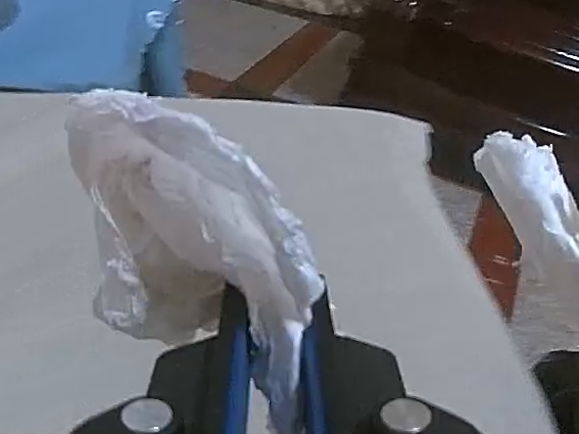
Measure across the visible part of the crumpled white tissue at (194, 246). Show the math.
True span ~ 3.9 cm
Edge pixels: (137, 335), (251, 159)
Span in pixels = sqrt((251 - 137)**2 + (335 - 159)**2) = 210 px
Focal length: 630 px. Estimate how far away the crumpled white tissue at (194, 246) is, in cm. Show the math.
Depth = focal length * true span / span in pixels = 630 * 3.9 / 210 = 11.7 cm
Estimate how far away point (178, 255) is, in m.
0.108
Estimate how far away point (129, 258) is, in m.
0.107
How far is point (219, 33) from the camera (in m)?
2.021
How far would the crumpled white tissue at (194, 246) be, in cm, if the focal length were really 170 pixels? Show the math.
Depth = focal length * true span / span in pixels = 170 * 3.9 / 210 = 3.2 cm
